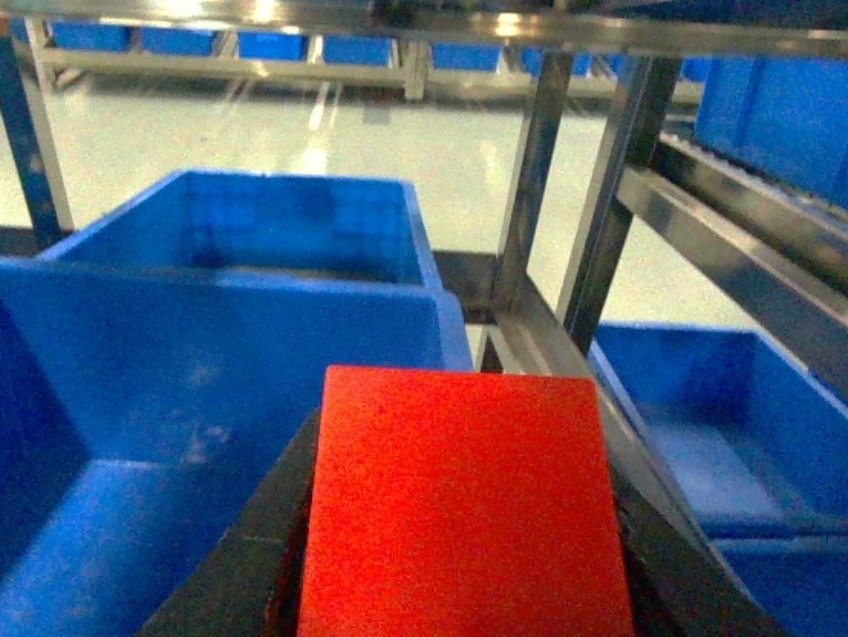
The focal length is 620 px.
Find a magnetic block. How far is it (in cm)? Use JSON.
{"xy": [461, 507], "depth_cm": 6.8}
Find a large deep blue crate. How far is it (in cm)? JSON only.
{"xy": [63, 424], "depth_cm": 49.2}
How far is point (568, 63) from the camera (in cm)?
75.6
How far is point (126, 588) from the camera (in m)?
0.402
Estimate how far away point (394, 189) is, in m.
0.867
